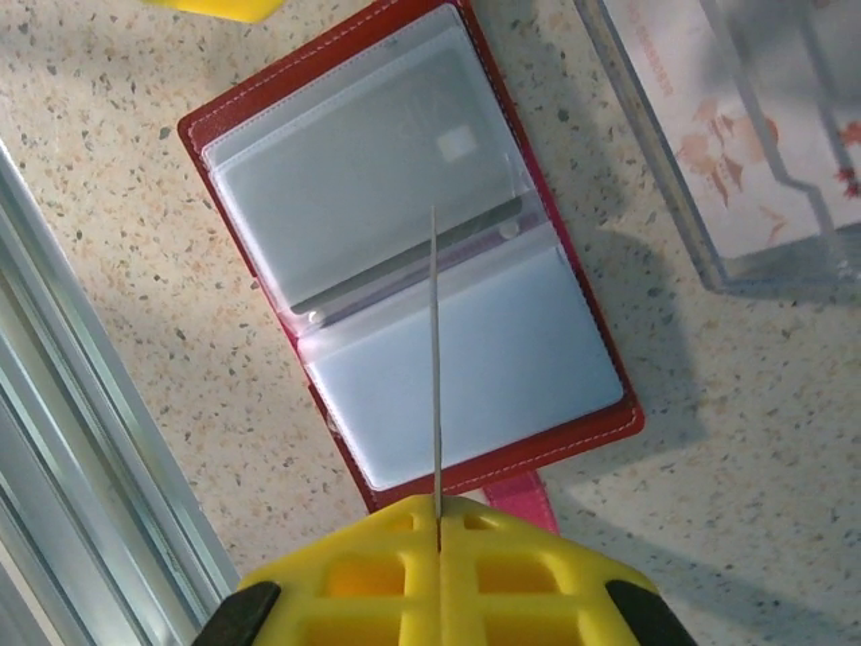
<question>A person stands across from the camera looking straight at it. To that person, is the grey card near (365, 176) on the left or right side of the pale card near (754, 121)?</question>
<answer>right</answer>
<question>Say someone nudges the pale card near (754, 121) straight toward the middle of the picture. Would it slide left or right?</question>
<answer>left</answer>
